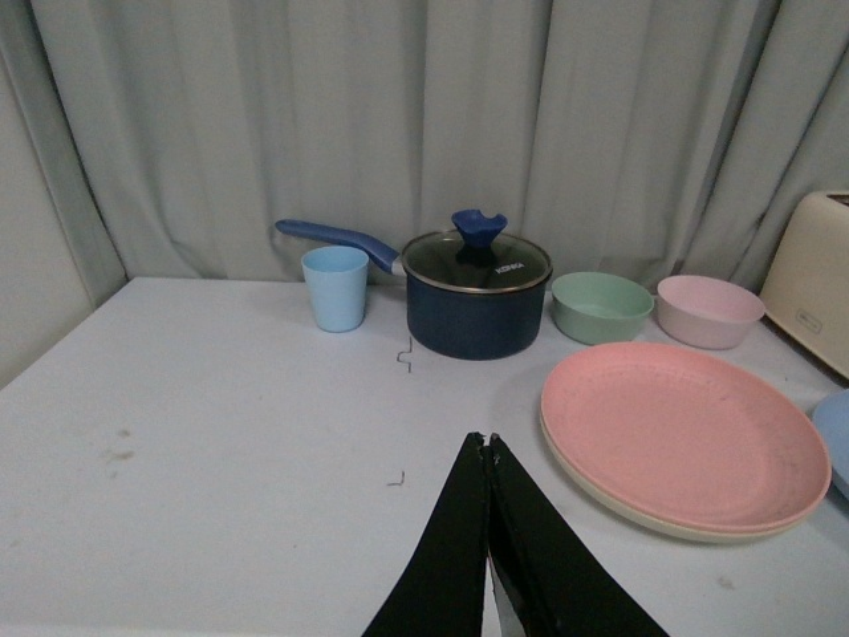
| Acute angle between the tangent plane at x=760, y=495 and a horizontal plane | 16 deg |
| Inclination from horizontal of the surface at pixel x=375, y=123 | 86 deg |
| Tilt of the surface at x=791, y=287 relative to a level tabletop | 87 deg |
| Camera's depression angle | 31 deg |
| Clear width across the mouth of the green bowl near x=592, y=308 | 11.0 cm |
